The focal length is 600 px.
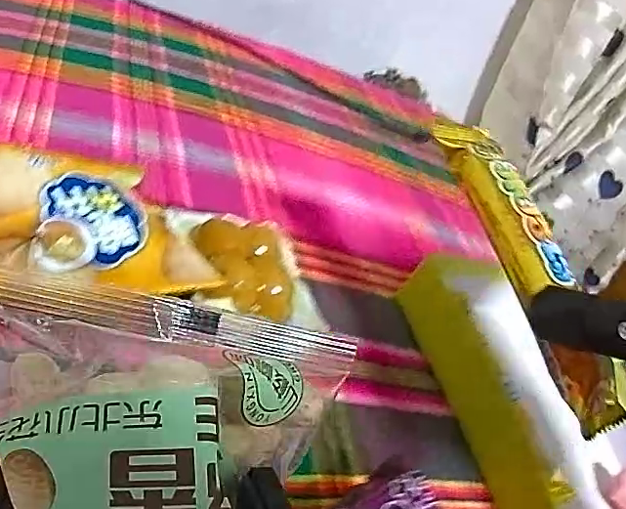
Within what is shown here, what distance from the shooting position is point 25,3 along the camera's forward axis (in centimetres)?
42.1

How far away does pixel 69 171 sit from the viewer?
0.197 m

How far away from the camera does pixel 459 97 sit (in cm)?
92.0

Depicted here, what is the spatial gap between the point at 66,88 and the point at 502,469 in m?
0.321

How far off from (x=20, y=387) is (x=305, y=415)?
59 mm

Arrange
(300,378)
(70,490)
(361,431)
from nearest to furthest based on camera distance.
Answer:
(70,490) < (300,378) < (361,431)

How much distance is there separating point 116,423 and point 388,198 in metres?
0.359

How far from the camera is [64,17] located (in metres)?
0.430

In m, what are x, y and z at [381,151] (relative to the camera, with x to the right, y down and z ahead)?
(0.060, -0.085, 0.501)

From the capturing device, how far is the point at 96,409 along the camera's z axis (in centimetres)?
9.3

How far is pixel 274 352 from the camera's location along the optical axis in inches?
5.05

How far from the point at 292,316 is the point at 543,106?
2.383ft

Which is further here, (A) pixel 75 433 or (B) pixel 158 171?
(B) pixel 158 171

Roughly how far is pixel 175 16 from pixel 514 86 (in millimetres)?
533

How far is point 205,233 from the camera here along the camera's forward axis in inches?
10.49

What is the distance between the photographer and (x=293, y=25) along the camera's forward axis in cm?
78.6

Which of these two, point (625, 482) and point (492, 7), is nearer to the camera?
point (625, 482)

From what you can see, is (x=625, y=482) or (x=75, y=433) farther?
(x=625, y=482)

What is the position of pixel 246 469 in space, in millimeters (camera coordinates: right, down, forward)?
(-11, 41, 109)

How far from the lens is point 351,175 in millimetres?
431

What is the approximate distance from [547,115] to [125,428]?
893 millimetres

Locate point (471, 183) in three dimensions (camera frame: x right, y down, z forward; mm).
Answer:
(65, -29, 235)

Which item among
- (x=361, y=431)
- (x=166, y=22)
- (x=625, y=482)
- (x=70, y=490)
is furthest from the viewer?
(x=166, y=22)
